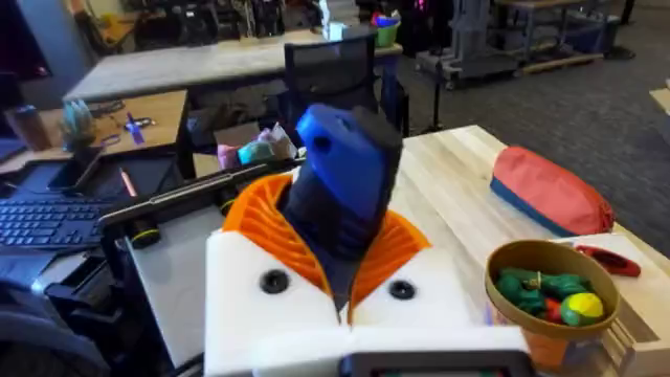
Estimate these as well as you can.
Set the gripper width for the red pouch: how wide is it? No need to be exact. About 10 centimetres
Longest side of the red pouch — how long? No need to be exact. About 23 centimetres
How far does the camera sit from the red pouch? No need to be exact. About 65 centimetres
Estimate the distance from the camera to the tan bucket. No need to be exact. About 46 centimetres
